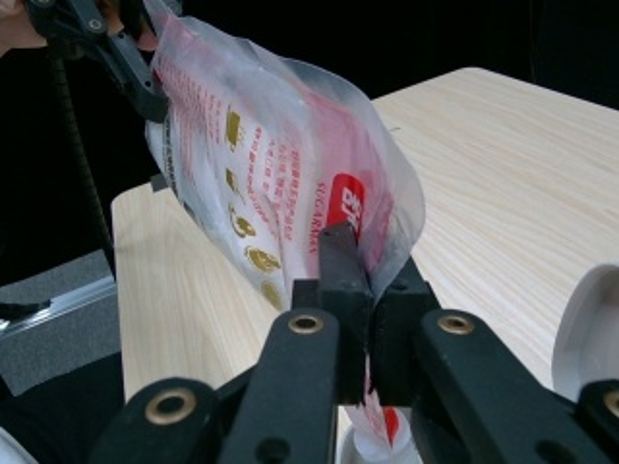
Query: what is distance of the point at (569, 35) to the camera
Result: The camera is 52.5 inches from the point at (569, 35).
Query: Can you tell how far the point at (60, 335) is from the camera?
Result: 48.8 inches, roughly.
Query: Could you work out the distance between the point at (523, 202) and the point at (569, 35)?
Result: Roughly 50.6 inches.
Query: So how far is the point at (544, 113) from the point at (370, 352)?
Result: I'd say 21.6 inches.
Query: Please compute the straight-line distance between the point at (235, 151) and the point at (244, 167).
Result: They're about 0.3 inches apart.
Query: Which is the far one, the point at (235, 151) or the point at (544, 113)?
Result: I think the point at (544, 113).
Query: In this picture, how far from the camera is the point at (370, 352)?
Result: I'd say 3.3 inches.
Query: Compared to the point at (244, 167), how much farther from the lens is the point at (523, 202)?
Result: 9.1 inches farther.
